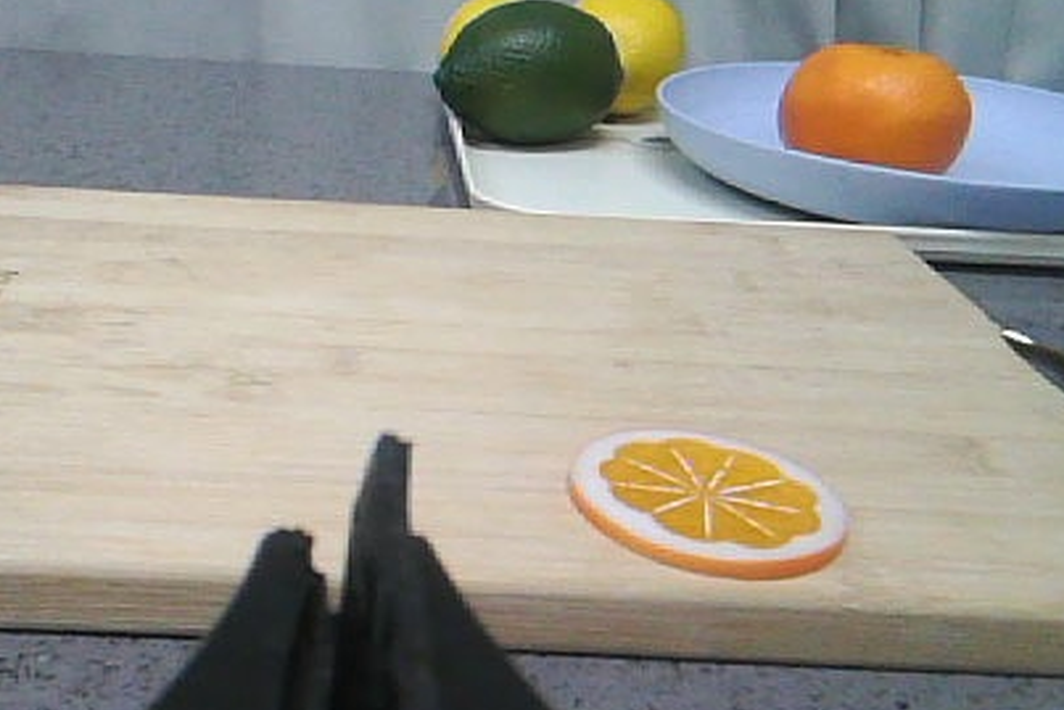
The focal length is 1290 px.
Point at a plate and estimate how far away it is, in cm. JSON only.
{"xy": [1052, 164], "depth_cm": 60.8}
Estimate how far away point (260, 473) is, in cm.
29.0
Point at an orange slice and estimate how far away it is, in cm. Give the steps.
Pixel: (706, 502)
Edge pixels: (570, 476), (847, 532)
Size in the image = √((847 − 570)² + (532 − 476)²) = 283 px
Real size ≈ 5.8 cm
Depth = focal length × real size / size in the image = 1290 × 5.8 / 283 = 26.4 cm
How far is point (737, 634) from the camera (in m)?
0.26
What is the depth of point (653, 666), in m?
0.26
